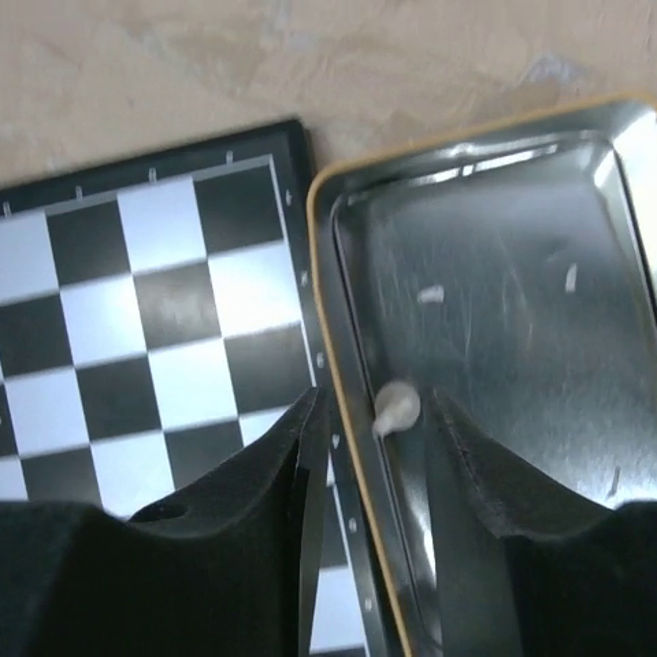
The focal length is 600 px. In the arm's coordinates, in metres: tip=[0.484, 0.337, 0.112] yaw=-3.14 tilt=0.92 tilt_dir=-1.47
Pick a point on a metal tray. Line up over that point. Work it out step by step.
Metal tray: at (509, 294)
Where the gripper would land: (406, 381)
Error right in the picture: about 0.040 m
Error up in the picture: about 0.034 m
Picture right, in the arm's axes = (cos(yaw), sin(yaw)) = (cos(-3.14), sin(-3.14)) = (-1.000, -0.002)
Picture up, in the arm's axes = (-sin(yaw), cos(yaw)) = (0.002, -1.000)
Move = error right * picture right + error up * picture up = 0.040 * (-1.000, -0.002) + 0.034 * (0.002, -1.000) = (-0.040, -0.034) m
New position = tip + move = (0.484, 0.337) + (-0.040, -0.034) = (0.444, 0.303) m
Distance to move = sqrt((-0.040)^2 + (-0.034)^2) = 0.052 m
Lined up before moving (within 0.02 m)? 0.052 >= 0.02, so no
